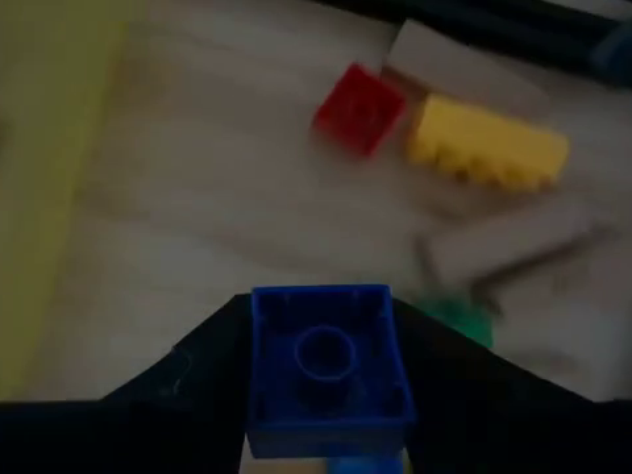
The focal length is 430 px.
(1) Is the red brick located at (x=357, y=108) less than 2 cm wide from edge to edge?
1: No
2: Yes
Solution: 1: No
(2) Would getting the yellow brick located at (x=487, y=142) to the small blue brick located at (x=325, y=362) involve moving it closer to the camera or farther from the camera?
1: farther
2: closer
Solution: 2: closer
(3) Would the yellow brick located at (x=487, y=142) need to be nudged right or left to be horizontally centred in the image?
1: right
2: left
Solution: 2: left
